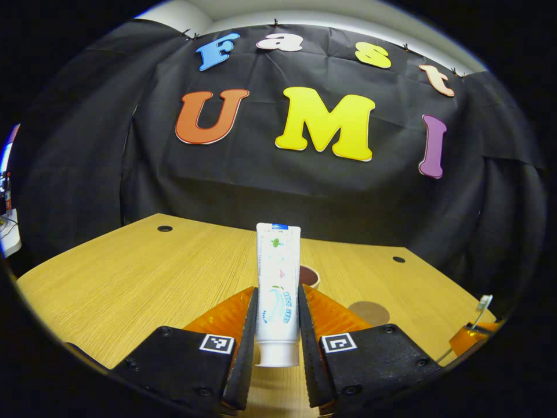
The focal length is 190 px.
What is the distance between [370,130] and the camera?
21.64 inches

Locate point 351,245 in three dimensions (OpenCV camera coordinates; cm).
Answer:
(24.3, 13.8, 57.0)

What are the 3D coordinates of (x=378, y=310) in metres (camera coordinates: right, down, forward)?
(0.181, 0.206, 0.251)

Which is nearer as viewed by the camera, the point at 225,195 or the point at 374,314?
the point at 374,314

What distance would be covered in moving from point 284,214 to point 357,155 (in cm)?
34.2

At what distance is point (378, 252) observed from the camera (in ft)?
1.72

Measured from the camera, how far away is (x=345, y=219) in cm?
61.0

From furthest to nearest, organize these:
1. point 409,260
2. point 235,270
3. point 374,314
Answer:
1. point 409,260
2. point 235,270
3. point 374,314

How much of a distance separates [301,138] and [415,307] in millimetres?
624

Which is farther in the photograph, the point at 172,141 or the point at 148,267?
the point at 172,141

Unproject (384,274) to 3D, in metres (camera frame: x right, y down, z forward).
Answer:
(0.266, 0.184, 0.384)

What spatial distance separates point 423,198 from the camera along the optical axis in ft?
1.95

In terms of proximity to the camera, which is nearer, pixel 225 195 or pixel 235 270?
pixel 235 270

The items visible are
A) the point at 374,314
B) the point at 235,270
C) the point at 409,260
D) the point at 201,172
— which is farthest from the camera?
the point at 201,172

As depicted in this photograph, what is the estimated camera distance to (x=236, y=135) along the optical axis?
58.3cm

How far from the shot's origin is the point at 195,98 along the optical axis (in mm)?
559

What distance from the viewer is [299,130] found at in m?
0.57

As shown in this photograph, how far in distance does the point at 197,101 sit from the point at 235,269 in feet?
2.27

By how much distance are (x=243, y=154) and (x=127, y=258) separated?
49.2 centimetres

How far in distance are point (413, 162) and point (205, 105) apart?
2.756 ft

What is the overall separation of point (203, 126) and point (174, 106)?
196 mm

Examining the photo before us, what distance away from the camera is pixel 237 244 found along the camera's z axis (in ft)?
1.59

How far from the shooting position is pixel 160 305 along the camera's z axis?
203mm
